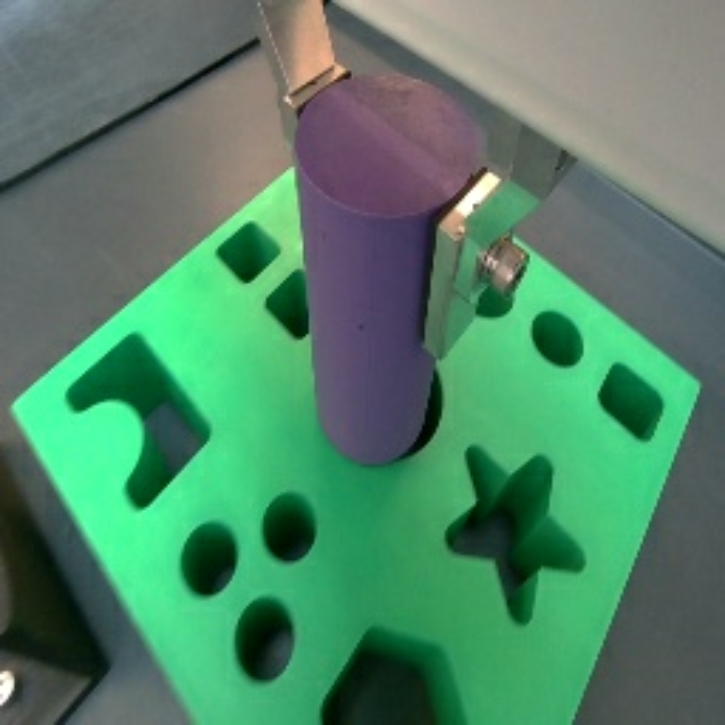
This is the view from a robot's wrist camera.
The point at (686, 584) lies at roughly 22.1cm from the camera.
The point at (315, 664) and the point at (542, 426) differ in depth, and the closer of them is the point at (315, 664).
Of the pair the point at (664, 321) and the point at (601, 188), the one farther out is the point at (601, 188).
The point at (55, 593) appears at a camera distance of 18.6cm.
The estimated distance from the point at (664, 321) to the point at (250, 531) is 28.5cm.
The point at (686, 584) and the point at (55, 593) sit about 29.7cm from each other.
